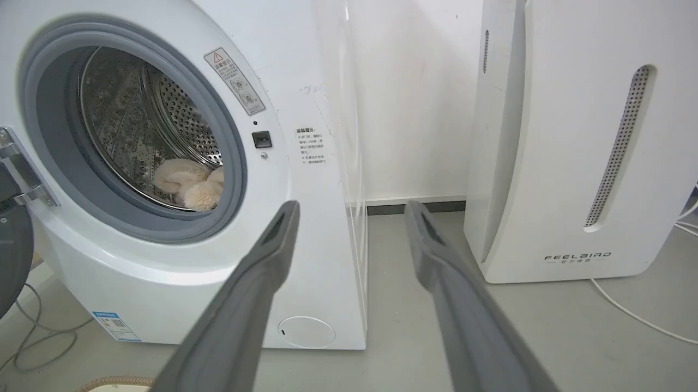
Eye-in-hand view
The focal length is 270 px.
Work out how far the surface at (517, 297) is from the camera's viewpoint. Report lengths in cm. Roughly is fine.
63 cm
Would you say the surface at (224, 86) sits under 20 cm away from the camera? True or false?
false
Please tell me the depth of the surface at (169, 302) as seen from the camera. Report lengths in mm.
518 mm
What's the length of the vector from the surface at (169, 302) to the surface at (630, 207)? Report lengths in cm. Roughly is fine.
93 cm
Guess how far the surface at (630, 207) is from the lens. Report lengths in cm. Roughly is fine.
51 cm
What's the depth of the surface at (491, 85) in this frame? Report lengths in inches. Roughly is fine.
21 in
